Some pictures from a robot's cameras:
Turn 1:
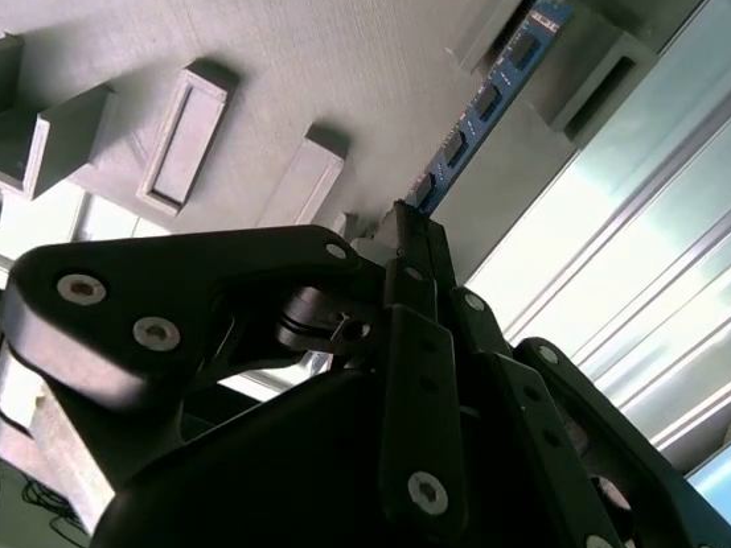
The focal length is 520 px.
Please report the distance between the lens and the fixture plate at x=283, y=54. 7.2 inches.
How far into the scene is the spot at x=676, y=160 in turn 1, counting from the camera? 7.9 inches.
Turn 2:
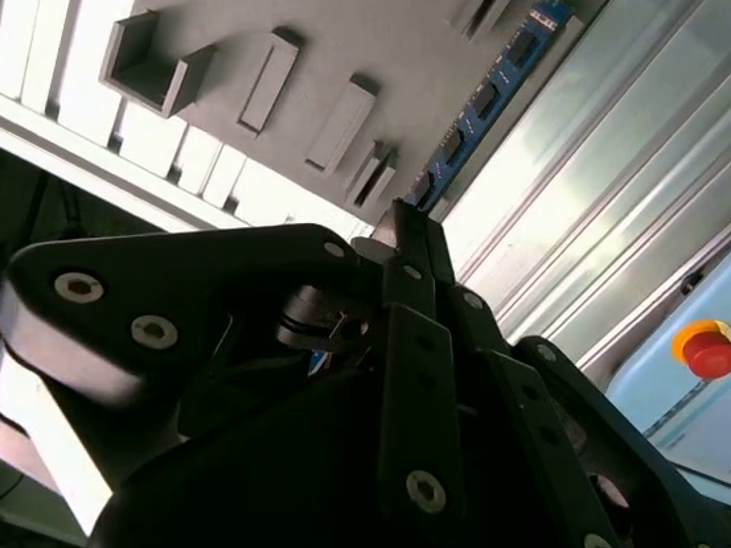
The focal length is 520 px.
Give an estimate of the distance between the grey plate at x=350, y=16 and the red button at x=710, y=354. 11.2 inches.
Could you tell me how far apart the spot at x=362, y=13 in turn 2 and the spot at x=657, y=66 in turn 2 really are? 6.3 inches.
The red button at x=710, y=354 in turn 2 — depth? 12.1 inches.
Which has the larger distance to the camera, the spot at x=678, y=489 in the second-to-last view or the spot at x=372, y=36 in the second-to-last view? The spot at x=372, y=36 in the second-to-last view.
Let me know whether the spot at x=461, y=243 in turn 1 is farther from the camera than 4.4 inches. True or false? True.
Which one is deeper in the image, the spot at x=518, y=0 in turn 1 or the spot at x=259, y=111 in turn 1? The spot at x=259, y=111 in turn 1.
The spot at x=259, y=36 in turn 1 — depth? 7.1 inches.
